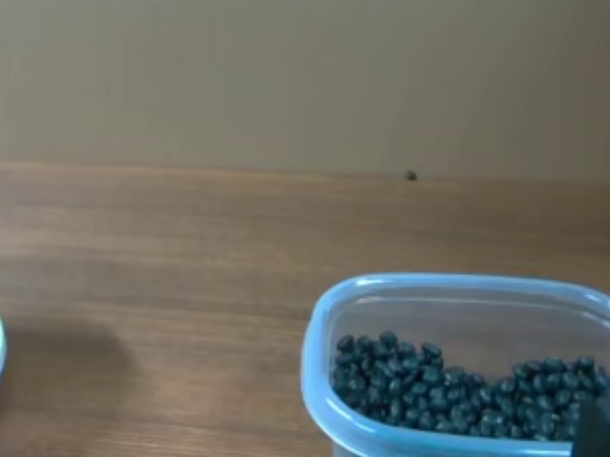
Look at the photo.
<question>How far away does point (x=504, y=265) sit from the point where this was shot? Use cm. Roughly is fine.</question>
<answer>Roughly 50 centimetres.</answer>
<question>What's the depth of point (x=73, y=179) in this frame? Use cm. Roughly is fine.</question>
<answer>It's roughly 61 centimetres from the lens.</answer>
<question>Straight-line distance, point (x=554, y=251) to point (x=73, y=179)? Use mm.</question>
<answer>I'd say 431 millimetres.</answer>
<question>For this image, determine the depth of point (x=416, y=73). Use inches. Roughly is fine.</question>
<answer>Depth: 23 inches.</answer>
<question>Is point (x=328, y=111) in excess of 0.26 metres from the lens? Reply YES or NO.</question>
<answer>YES</answer>
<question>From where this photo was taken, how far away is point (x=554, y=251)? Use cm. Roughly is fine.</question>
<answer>Roughly 52 centimetres.</answer>
